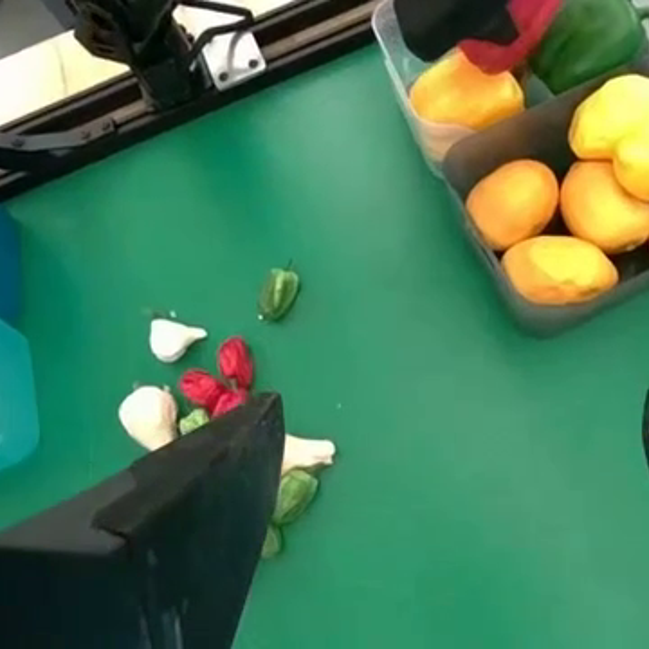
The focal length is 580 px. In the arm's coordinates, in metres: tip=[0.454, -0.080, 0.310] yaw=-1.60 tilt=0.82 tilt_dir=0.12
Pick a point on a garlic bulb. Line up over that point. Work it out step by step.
Garlic bulb: pixel (146, 413)
Where the gripper would land: (485, 549)
Error right in the image ≈ -0.236 m
Error up in the image ≈ 0.090 m
Image right, in the arm's axes = (cos(yaw), sin(yaw)) = (cos(-1.60), sin(-1.60)) = (-0.029, -1.000)
Image up, in the arm's axes = (-sin(yaw), cos(yaw)) = (1.000, -0.029)
Move = error right × image right + error up × image up = -0.236 × (-0.029, -1.000) + 0.090 × (1.000, -0.029) = (0.097, 0.233) m
Goal = tip + move = (0.454, -0.080) + (0.097, 0.233) = (0.551, 0.153) m
Distance to move = √(0.097² + 0.233²) = 0.252 m
Lined up to begin with (within 0.02 m)? 0.252 ≥ 0.02, so no
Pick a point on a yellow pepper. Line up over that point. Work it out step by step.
Yellow pepper: pixel (458, 96)
Where the gripper would land: (485, 549)
Error right in the image ≈ 0.002 m
Error up in the image ≈ 0.312 m
Image right, in the arm's axes = (cos(yaw), sin(yaw)) = (cos(-1.60), sin(-1.60)) = (-0.029, -1.000)
Image up, in the arm's axes = (-sin(yaw), cos(yaw)) = (1.000, -0.029)
Move = error right × image right + error up × image up = 0.002 × (-0.029, -1.000) + 0.312 × (1.000, -0.029) = (0.312, -0.011) m
Goal = tip + move = (0.454, -0.080) + (0.312, -0.011) = (0.766, -0.091) m
Distance to move = √(0.312² + (-0.011)²) = 0.312 m
Lined up to begin with (within 0.02 m)? 0.312 ≥ 0.02, so no
